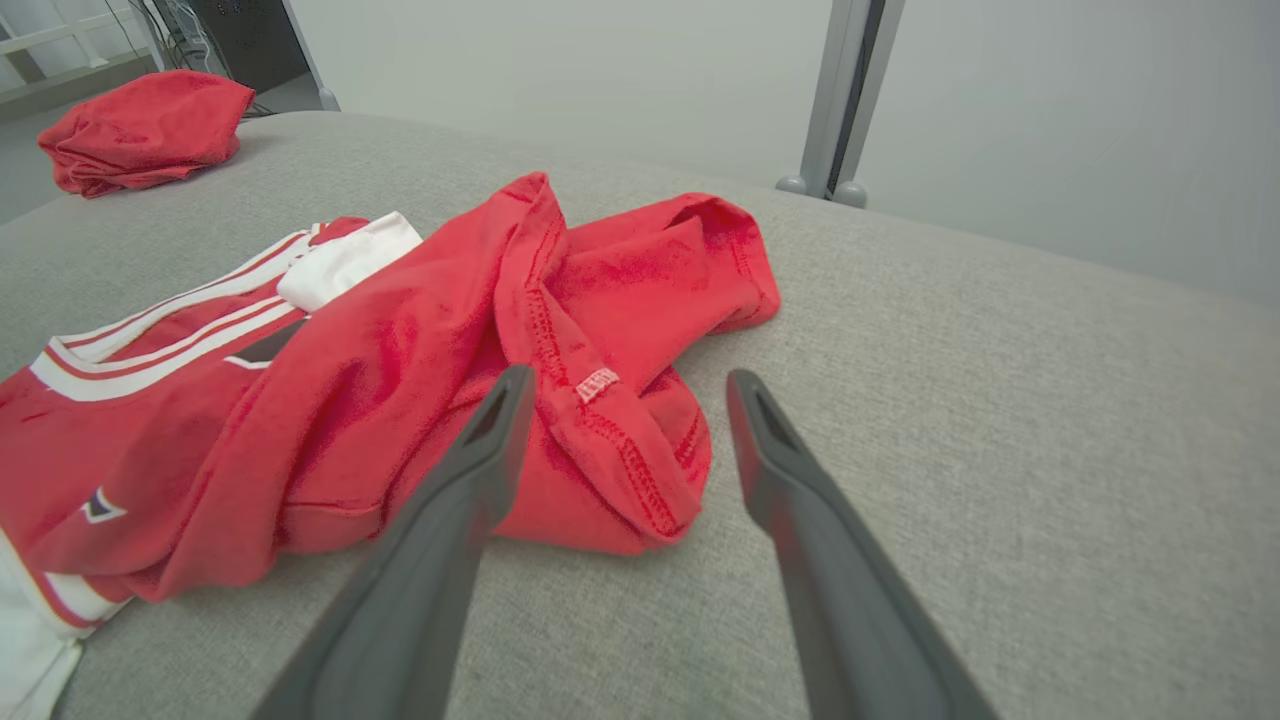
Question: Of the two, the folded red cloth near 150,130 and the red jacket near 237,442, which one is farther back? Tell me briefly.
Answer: The folded red cloth is the farther one.

